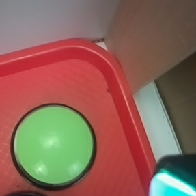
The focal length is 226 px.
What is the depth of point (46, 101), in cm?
25.4
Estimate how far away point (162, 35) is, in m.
0.17
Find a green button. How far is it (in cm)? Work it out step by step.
Position in the image: (53, 144)
Endpoints: (29, 113), (79, 180)
Apparent span = sqrt((79 - 29)^2 + (180 - 113)^2) = 84 px
Physical span ≈ 7.8 cm
Distance from the camera = focal length * physical span / apparent span = 226 * 7.8 / 84 = 21.0 cm
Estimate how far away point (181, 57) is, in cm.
15.8
